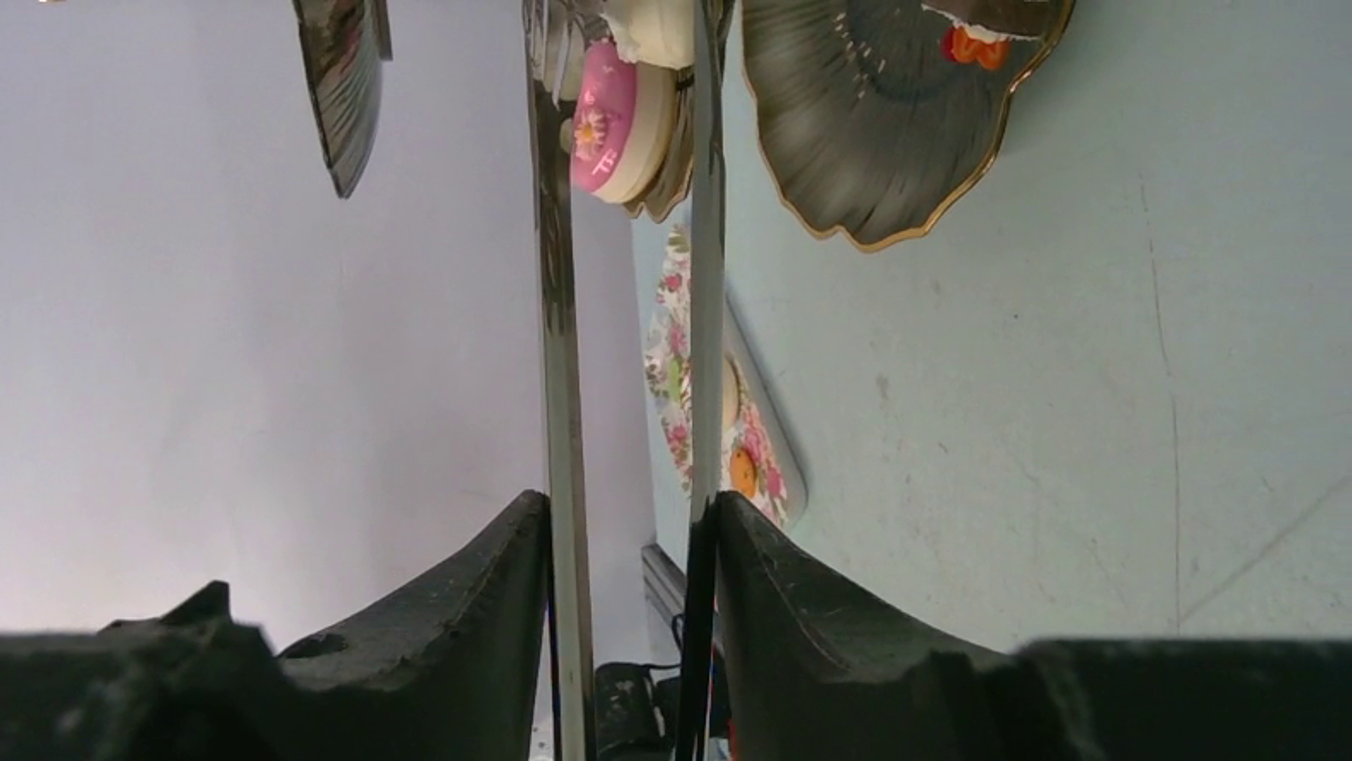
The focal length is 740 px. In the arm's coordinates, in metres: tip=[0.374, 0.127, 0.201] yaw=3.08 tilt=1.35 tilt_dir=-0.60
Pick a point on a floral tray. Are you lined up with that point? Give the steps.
Floral tray: pixel (761, 469)
Spot straight below the gripper: (1346, 405)
Error right in the picture ~ -0.346 m
Error up in the picture ~ -0.175 m
Picture right, in the arm's axes = (cos(yaw), sin(yaw)) = (cos(3.08), sin(3.08)) = (-0.998, 0.062)
Picture up, in the arm's axes = (-sin(yaw), cos(yaw)) = (-0.062, -0.998)
Move = error right * picture right + error up * picture up = -0.346 * (-0.998, 0.062) + (-0.175) * (-0.062, -0.998) = (0.356, 0.153) m
Goal = tip + move = (0.374, 0.127) + (0.356, 0.153) = (0.730, 0.280) m
Length of the move = sqrt(0.356**2 + 0.153**2) = 0.387 m
Lined up (within 0.02 m)? 0.387 >= 0.02, so no
